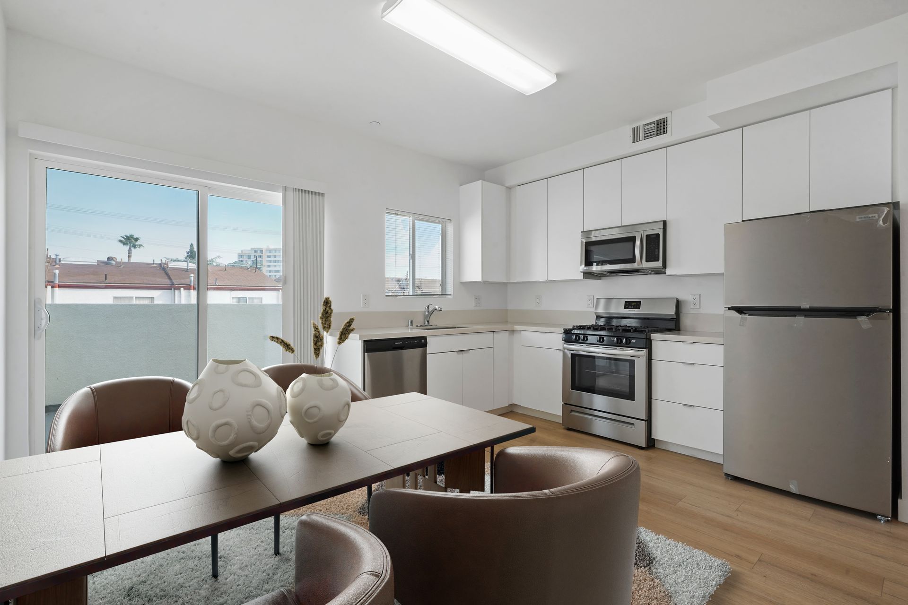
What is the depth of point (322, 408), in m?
1.358
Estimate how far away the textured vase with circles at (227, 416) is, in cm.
117.9
